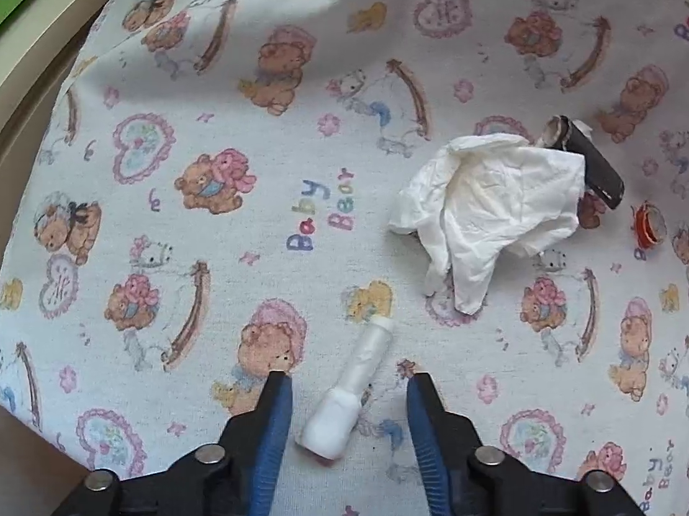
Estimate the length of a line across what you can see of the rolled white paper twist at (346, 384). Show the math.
Real size ≈ 5.4 cm
Edges: (316, 455), (377, 315)
Apparent size = √((377 - 316)² + (455 - 315)²) = 153 px
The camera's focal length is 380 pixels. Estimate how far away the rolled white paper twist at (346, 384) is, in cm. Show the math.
Depth = focal length · real size / apparent size = 380 · 5.4 / 153 = 13.4 cm
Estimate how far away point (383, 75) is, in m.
0.150
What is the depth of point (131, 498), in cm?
6.2
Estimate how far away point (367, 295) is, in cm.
13.9
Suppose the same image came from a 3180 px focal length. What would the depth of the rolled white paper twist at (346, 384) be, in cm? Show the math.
Depth = focal length · real size / apparent size = 3180 · 5.4 / 153 = 112.2 cm
